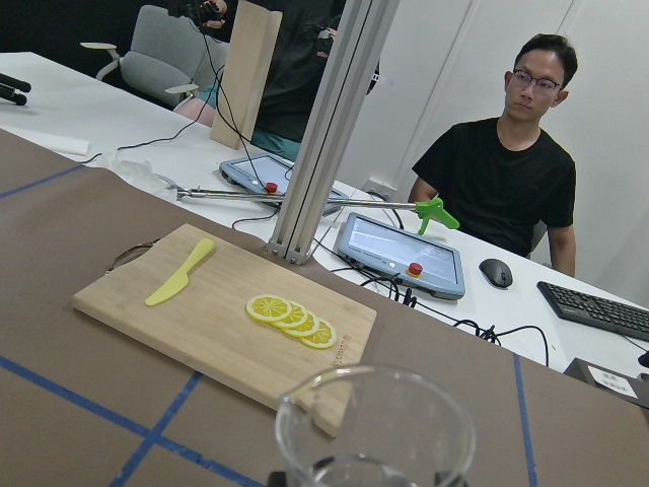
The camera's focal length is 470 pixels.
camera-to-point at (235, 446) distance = 0.46 m.
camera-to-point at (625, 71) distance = 2.21 m.
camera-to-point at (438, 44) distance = 2.34 m.
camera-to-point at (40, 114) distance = 1.19 m.
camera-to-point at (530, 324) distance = 1.07 m.
